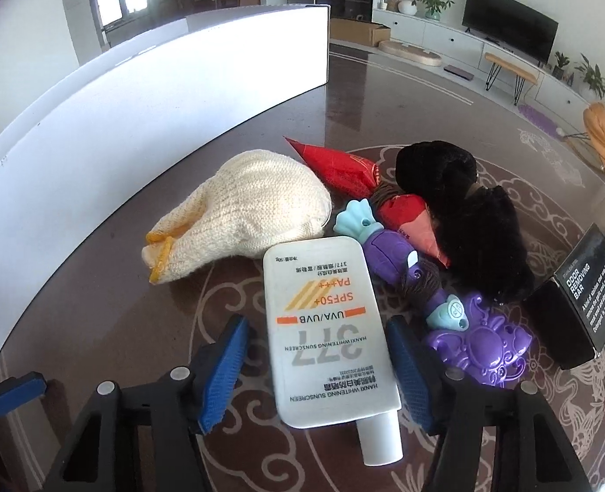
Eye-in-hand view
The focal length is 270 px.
Range to the surface at (384,107)? No need to be exact.
=> 24 centimetres, roughly.
How far is the surface at (335,295) from where the picture was taken? No need to be exact.
=> Approximately 11 centimetres.
Is the surface at (139,164) farther from the camera than the surface at (315,360), or is it the other way around?
=> Probably the surface at (139,164).
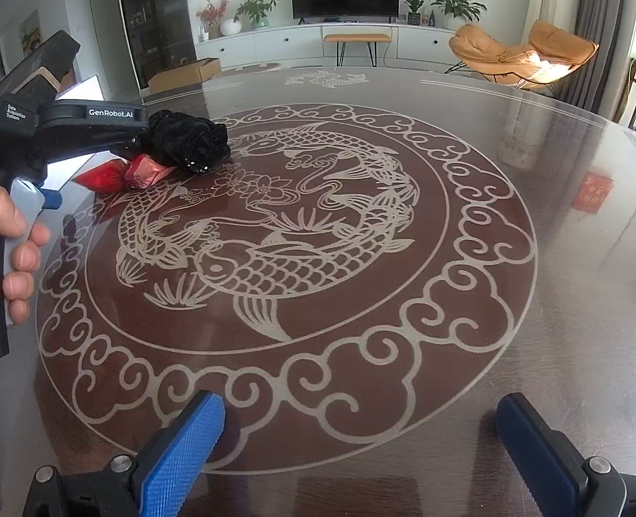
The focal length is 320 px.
Range to the surface at (259,371)? No need to be exact.
=> 12 centimetres, roughly.
How far is the surface at (450,166) from where the picture was taken? No need to be exact.
=> Approximately 22 centimetres.
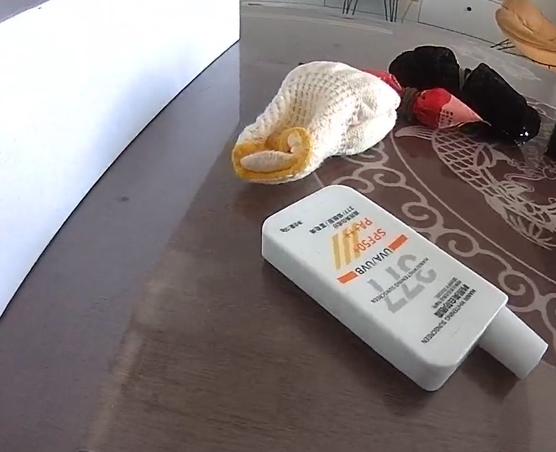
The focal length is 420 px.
Range to the surface at (407,163)? No need to be exact.
=> 23 centimetres, roughly.
How far is the surface at (52,197) from where the picture was taken? No need to be exact.
=> Approximately 18 centimetres.
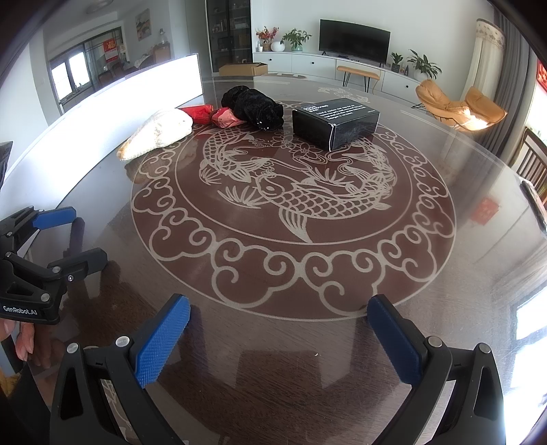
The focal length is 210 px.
Range to the surface at (280,376)? No need to be exact.
=> 9 centimetres, roughly.
How far is the surface at (225,68) from where the picture was taken? No need to be exact.
=> Approximately 223 centimetres.
